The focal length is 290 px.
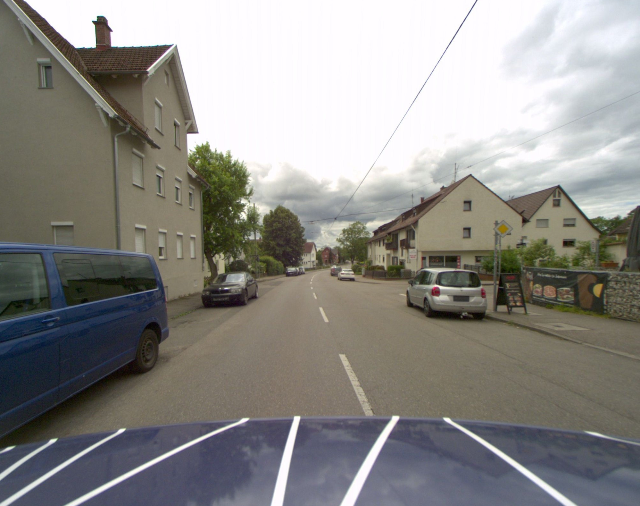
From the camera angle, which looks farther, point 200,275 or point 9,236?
point 200,275

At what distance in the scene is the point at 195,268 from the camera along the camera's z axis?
56.6ft

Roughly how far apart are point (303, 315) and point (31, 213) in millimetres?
10127

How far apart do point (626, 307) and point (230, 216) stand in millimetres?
28535

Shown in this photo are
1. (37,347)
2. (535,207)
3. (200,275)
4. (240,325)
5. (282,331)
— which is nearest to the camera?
(37,347)

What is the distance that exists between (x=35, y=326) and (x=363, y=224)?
7488 centimetres

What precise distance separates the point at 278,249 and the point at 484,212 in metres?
42.1

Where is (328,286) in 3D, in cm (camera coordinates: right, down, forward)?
(59, 282, 2404)

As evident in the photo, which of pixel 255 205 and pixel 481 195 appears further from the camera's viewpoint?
pixel 255 205

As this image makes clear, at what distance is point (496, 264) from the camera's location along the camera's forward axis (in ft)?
86.0

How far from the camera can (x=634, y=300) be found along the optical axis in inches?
317

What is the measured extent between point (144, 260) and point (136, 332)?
29.6 feet

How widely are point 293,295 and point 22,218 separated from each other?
12194 millimetres

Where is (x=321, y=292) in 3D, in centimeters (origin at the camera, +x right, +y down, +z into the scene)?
(2, 257, 1843)

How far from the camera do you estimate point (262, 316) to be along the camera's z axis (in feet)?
32.1

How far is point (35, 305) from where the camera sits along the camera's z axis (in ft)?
8.50

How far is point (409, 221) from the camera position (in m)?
37.3

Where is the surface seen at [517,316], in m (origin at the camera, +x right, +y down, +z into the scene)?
(6.30, 2.09, 9.83)

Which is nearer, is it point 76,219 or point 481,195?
point 76,219

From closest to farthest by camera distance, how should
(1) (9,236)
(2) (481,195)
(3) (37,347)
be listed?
1. (3) (37,347)
2. (1) (9,236)
3. (2) (481,195)

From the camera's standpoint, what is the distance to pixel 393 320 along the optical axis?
9362mm

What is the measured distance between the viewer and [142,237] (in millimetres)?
11650

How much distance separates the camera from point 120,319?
12.1ft
